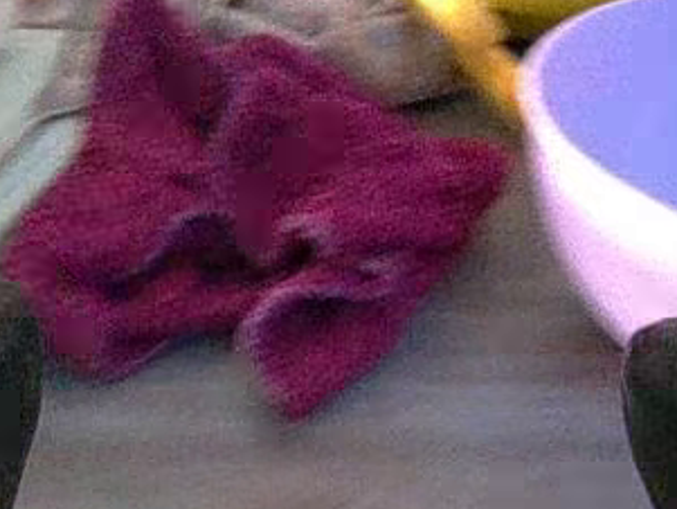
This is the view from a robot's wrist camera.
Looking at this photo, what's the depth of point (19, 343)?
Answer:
approximately 0.087 m
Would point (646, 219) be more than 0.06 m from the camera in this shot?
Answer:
yes
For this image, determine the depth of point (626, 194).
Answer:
approximately 0.152 m
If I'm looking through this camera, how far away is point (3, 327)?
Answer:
approximately 0.084 m
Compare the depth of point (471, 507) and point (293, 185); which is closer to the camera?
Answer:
point (471, 507)
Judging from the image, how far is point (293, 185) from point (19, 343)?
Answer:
approximately 0.148 m
